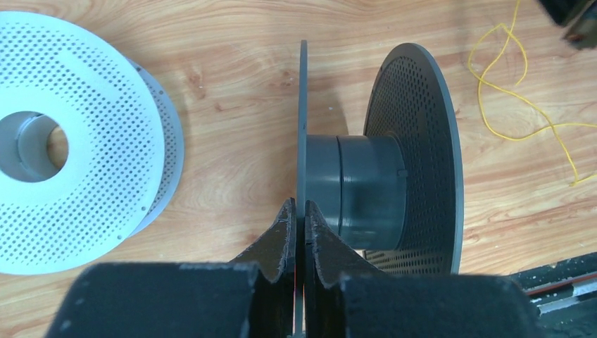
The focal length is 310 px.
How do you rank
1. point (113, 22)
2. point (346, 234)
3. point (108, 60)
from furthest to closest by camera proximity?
point (113, 22)
point (108, 60)
point (346, 234)

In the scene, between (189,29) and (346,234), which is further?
(189,29)

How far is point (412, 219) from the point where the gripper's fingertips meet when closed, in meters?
0.07

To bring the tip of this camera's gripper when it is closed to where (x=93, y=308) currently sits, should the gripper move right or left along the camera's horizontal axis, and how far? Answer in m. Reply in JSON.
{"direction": "left", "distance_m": 0.021}

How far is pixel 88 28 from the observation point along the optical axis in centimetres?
28.8

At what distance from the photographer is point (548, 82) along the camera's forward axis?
0.36m

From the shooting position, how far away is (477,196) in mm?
356

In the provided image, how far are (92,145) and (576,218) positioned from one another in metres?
0.53

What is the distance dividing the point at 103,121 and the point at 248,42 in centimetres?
15.5

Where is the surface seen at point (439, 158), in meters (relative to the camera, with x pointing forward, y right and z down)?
(0.151, 0.067, -0.007)

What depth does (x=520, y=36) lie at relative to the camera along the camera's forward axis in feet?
1.15

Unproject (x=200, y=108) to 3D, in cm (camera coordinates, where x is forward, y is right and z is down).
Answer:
(30.8, -10.5, -6.5)

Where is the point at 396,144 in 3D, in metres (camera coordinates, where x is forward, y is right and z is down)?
(0.199, 0.060, -0.018)

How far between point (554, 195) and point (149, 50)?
489 millimetres

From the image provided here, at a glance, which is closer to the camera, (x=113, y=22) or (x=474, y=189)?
(x=113, y=22)

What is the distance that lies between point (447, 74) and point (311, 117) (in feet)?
0.54

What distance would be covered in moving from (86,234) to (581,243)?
54.3cm

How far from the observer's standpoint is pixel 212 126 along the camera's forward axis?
310mm

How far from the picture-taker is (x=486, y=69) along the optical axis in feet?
1.14

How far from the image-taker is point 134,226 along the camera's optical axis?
0.24m

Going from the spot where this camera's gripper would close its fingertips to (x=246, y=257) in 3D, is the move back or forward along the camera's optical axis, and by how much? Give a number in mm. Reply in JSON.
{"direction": "back", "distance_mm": 66}

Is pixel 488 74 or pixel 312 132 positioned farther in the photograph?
pixel 488 74

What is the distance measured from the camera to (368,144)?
200 mm

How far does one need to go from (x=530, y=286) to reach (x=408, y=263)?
0.31m

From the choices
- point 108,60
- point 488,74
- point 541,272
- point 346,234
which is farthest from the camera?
point 541,272

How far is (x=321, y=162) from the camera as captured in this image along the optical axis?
19.0 centimetres

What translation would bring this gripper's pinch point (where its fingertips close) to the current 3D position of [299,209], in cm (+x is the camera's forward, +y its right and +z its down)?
(-3.0, 0.0, -0.3)
